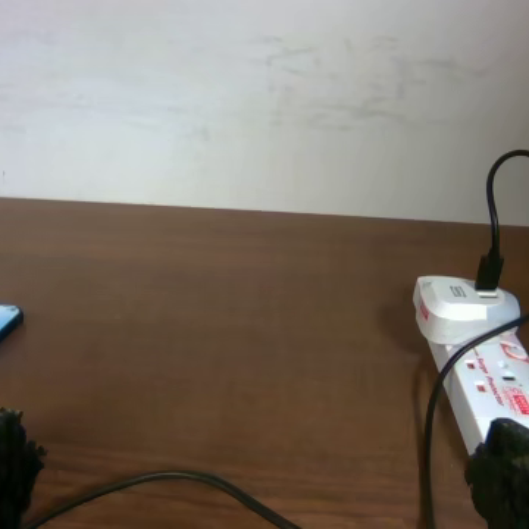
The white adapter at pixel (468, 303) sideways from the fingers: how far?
Right by 6.0 inches.
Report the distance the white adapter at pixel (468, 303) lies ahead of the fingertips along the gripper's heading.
Approx. 9.1 inches.
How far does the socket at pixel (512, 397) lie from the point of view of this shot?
Approx. 12.1 inches.
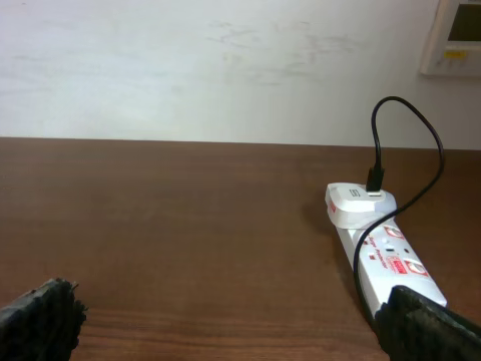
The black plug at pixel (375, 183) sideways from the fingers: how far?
Right by 6.2 inches.
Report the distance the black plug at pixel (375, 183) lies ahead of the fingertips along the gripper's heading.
Approx. 10.1 inches.
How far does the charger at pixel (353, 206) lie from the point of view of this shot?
Approx. 13.7 inches.
